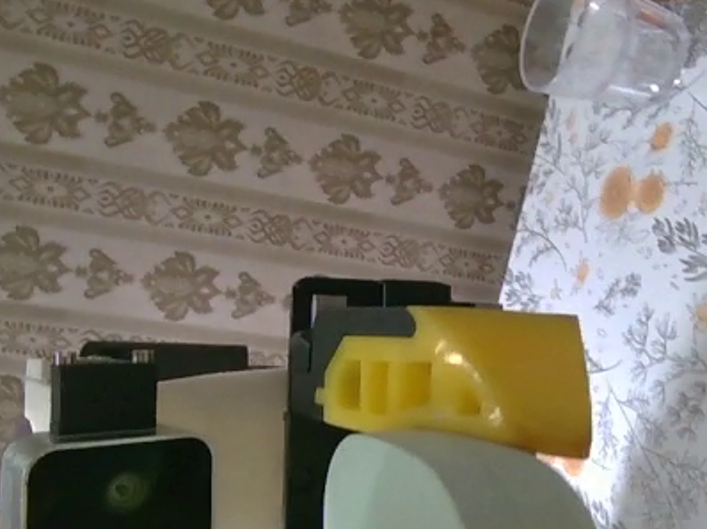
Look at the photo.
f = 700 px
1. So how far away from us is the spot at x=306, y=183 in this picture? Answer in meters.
The depth is 0.690 m.
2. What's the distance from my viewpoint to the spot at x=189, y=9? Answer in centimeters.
Somewhere near 63.8 cm.
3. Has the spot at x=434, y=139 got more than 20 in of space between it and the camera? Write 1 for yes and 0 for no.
1
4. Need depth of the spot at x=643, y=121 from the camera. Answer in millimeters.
Approximately 493 mm.
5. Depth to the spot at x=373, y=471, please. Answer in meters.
The camera is 0.107 m from the spot at x=373, y=471.
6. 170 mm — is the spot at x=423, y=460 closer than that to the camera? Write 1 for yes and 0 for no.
1
